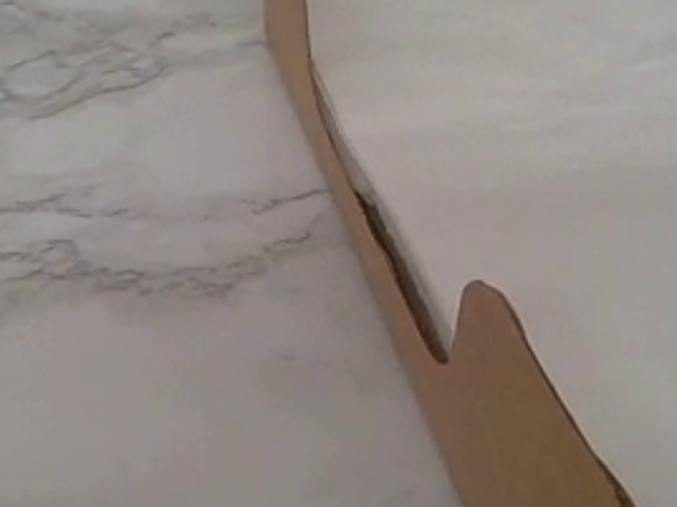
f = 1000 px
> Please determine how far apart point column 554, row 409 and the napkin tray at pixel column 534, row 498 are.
about 1.9 cm
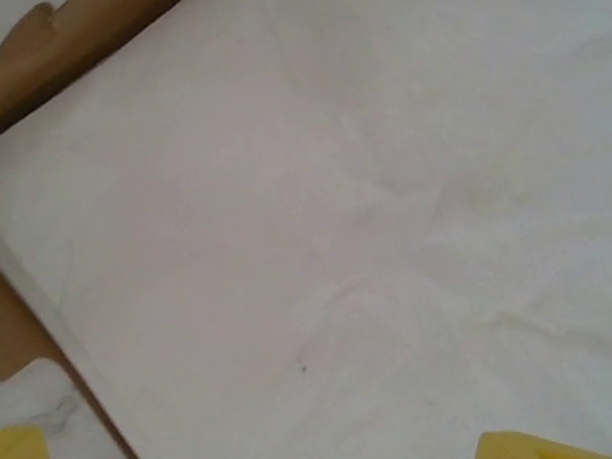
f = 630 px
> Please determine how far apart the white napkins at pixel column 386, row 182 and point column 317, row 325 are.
about 4.4 cm
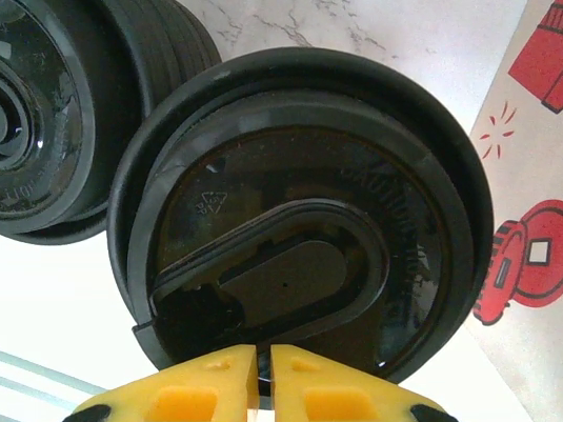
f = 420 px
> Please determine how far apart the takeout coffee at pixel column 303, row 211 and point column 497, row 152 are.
about 12.8 cm
